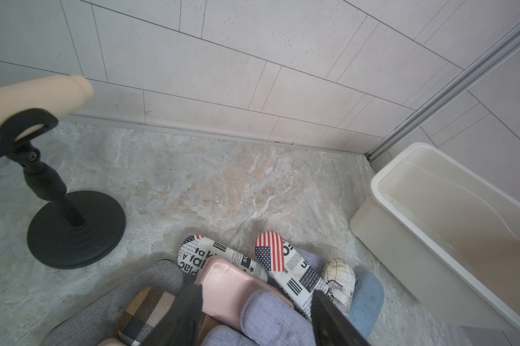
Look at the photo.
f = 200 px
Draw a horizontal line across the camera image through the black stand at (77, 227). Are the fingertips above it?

No

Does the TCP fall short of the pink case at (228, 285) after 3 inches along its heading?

Yes

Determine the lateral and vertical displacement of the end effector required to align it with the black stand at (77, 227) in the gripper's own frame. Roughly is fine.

10 inches left and 4 inches down

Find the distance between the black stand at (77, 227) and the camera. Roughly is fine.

11 inches

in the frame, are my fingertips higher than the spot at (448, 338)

Yes

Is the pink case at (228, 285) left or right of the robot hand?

Left

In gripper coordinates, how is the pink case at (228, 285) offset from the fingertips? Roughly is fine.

2 inches left, 7 inches down and 5 inches forward

